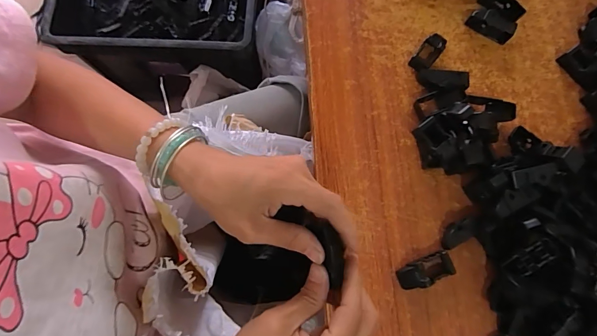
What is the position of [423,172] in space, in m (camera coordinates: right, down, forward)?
(0.128, 0.004, 0.359)

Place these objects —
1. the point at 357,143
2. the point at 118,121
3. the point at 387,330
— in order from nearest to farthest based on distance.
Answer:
the point at 118,121, the point at 387,330, the point at 357,143

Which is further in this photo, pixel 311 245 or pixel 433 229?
pixel 433 229

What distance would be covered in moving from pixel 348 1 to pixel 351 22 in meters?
0.03

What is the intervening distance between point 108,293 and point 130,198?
0.09m

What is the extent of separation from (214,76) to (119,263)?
1.843ft

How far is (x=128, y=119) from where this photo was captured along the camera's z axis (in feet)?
0.97

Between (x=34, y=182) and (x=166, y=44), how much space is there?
0.54 meters

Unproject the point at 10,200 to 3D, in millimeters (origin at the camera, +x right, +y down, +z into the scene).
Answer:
(-154, 17, 199)

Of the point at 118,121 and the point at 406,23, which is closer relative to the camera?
the point at 118,121

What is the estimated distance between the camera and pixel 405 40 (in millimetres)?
386

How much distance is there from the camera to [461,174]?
35.8 centimetres

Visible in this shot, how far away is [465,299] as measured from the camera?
33.5 centimetres

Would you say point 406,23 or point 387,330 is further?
point 406,23

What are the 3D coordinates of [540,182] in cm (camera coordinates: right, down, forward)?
(22.0, 1.3, 31.6)

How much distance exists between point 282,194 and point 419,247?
180 millimetres

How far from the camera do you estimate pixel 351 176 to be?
359mm

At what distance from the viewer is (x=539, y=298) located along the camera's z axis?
0.30 metres

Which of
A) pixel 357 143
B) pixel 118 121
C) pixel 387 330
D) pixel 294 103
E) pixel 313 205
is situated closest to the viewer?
pixel 313 205

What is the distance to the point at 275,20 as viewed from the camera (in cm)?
78.4

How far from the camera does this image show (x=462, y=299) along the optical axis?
0.33 meters

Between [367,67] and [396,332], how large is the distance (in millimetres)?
263

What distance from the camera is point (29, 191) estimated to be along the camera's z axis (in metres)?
0.21
